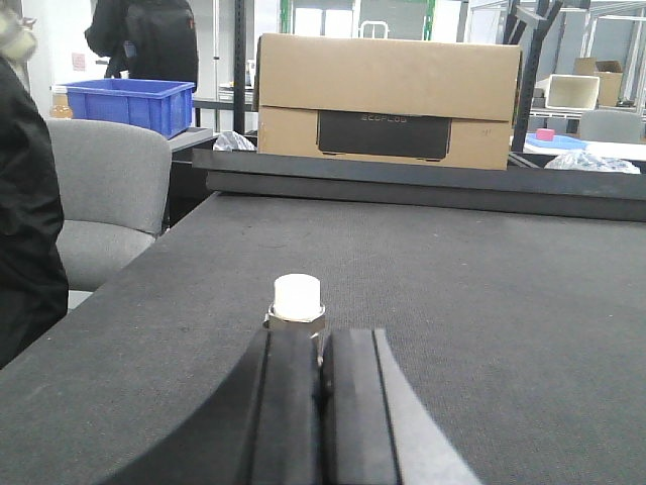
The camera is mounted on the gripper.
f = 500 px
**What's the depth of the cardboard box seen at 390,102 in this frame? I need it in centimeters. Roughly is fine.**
86 centimeters

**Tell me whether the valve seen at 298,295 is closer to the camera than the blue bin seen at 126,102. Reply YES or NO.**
YES

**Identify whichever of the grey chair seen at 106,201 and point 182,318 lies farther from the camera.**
the grey chair seen at 106,201

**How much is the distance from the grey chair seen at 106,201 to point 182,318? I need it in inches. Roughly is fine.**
26 inches

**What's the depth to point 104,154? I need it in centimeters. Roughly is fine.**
101 centimeters

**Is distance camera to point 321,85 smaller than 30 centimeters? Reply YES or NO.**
NO

